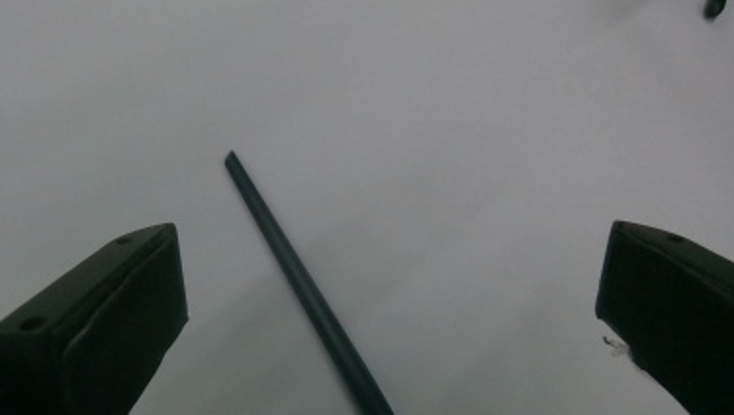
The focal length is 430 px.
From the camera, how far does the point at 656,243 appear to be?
80 mm

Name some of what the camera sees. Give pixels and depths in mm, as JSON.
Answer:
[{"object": "brush", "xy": [312, 298], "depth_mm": 138}]

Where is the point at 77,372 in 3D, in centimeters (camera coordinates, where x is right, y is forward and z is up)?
(-3.8, 5.4, -2.2)

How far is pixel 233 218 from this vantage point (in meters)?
0.146

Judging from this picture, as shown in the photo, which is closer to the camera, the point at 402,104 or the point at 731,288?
the point at 731,288

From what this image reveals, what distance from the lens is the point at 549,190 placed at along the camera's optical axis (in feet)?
0.562

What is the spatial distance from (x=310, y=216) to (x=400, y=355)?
56mm

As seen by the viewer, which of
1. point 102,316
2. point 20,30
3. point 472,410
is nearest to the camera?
point 102,316

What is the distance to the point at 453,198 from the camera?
0.163 metres

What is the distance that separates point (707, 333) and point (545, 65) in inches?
6.07

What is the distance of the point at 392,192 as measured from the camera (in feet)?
0.524

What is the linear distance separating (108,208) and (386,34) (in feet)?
0.433

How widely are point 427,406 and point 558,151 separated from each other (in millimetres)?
114

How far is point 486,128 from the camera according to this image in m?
0.178

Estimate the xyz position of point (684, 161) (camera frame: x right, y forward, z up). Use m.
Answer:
(0.137, 0.188, 0.020)

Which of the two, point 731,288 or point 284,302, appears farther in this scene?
point 284,302

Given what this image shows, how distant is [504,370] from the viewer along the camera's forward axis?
0.467 ft

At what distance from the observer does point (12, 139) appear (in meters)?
0.142
